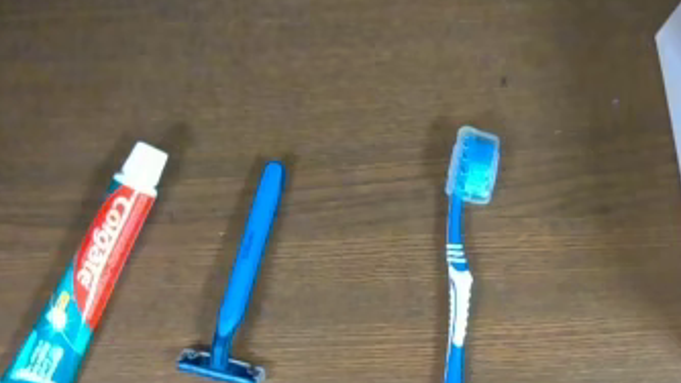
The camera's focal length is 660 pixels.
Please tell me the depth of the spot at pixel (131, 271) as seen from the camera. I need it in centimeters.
Somewhere near 35.8cm.
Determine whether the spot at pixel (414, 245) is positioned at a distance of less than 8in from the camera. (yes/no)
no
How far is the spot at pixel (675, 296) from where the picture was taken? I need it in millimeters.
Approximately 315mm.
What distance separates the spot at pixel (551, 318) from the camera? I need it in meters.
Somewhere near 0.322m.
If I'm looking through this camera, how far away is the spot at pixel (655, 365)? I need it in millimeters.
309mm or so.
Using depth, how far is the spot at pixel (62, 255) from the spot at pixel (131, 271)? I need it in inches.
Roughly 1.5in in a straight line.
